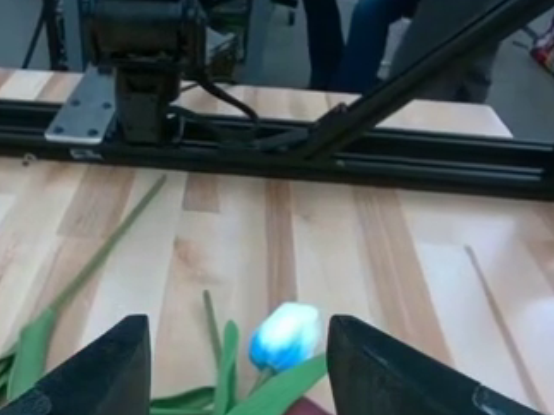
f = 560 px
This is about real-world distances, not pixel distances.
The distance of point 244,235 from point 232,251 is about 2.1 centimetres.
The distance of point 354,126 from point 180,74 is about 14.6 centimetres.
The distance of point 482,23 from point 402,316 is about 21.6 centimetres.
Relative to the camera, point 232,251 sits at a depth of 39.8 centimetres.
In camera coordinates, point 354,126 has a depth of 47.2 centimetres.
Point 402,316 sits 37.0 centimetres from the camera.
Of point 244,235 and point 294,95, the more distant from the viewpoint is point 294,95.
